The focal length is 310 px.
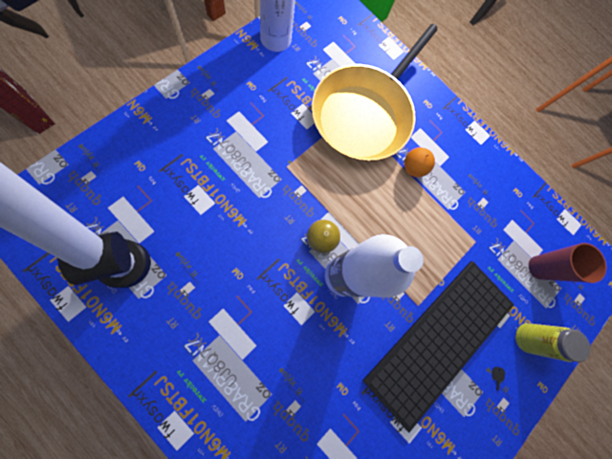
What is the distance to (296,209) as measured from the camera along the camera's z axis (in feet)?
2.21

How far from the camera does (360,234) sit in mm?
680

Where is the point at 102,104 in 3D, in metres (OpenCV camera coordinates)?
(-0.980, -0.602, 1.479)

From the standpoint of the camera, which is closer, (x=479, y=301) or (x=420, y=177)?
(x=479, y=301)

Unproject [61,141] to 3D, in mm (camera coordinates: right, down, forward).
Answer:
(-1131, -409, 1419)

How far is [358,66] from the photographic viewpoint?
0.72 m

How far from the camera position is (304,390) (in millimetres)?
601

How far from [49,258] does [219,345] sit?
0.37m

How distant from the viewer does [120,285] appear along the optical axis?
56.8 cm

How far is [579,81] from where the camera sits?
1.55m

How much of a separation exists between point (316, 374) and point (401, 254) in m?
0.37

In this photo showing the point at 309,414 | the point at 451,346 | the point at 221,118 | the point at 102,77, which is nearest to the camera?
the point at 309,414

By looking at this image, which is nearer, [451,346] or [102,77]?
[451,346]

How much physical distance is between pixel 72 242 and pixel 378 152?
0.61 m

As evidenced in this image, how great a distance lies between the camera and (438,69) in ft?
5.80

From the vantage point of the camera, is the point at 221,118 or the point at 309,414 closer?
the point at 309,414

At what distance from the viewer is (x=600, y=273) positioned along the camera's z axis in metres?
0.61

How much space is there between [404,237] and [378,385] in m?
0.31

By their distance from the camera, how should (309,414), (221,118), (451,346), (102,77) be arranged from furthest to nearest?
1. (102,77)
2. (221,118)
3. (451,346)
4. (309,414)

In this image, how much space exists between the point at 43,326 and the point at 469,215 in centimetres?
161.0

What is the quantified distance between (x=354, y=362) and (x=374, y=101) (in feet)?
1.97

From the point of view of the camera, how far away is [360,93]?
0.75m

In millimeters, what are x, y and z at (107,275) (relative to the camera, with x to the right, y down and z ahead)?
(-319, 75, 493)
